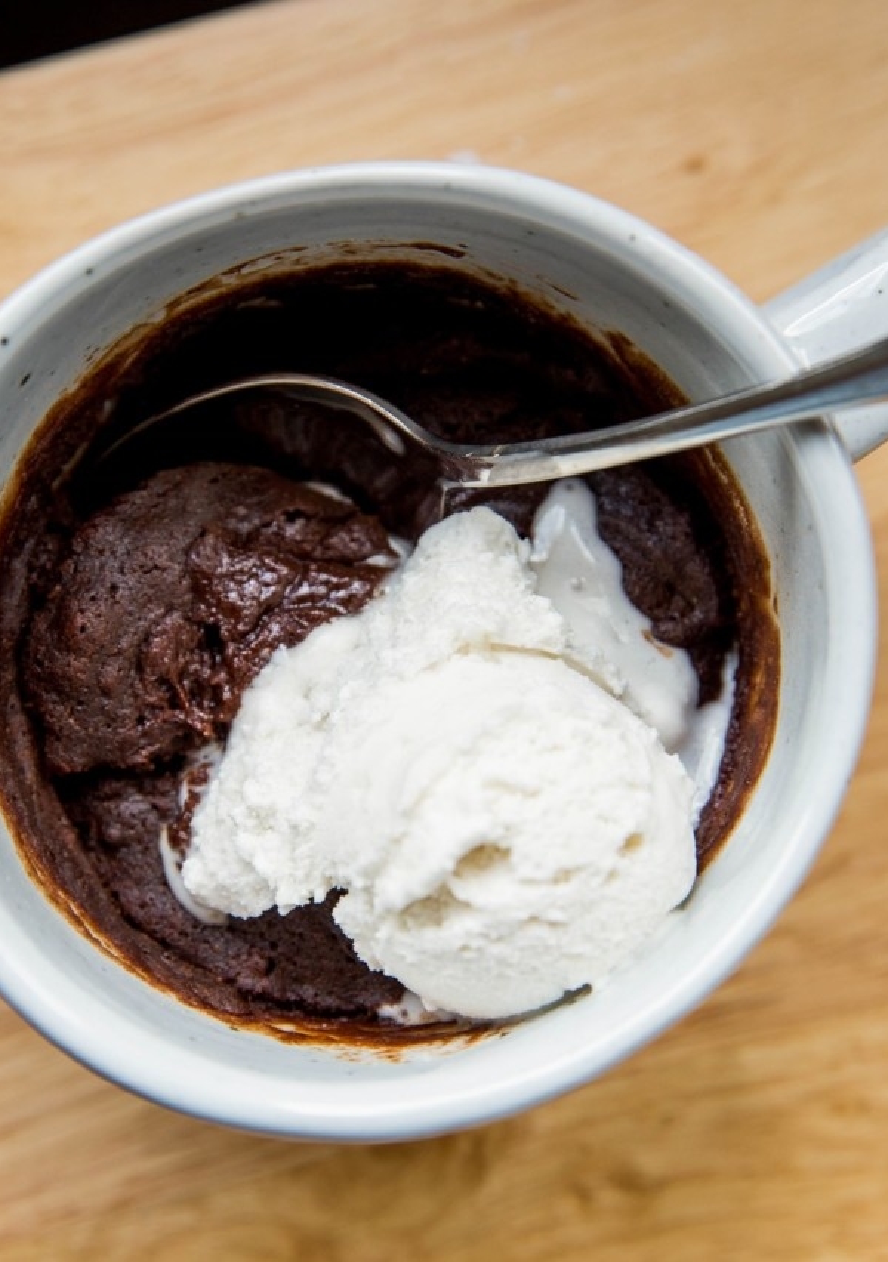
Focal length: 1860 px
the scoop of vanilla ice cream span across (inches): 1.9
